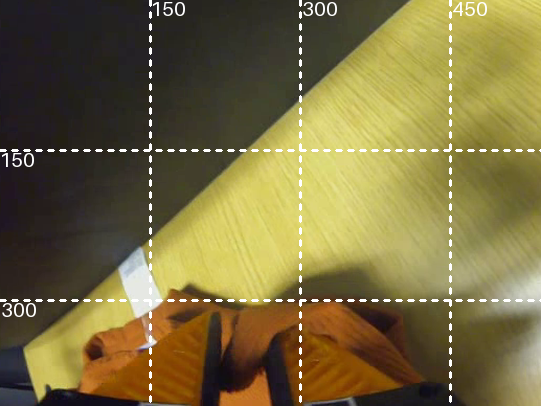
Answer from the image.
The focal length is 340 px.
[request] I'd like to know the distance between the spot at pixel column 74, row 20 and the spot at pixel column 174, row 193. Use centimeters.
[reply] About 16.9 centimetres.
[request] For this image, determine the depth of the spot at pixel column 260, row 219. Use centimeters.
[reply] About 23.4 centimetres.
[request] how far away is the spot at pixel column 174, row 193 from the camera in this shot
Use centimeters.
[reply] About 24.2 centimetres.
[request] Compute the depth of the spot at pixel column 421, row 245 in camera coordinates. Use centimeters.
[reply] About 16.4 centimetres.
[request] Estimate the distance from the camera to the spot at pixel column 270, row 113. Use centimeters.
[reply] About 22.1 centimetres.
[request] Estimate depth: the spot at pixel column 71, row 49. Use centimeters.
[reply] About 9.6 centimetres.
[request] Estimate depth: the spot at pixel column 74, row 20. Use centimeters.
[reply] About 8.6 centimetres.
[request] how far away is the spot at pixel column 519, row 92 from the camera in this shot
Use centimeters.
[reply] About 14.1 centimetres.
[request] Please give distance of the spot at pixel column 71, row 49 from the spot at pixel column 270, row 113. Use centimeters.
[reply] About 14.6 centimetres.
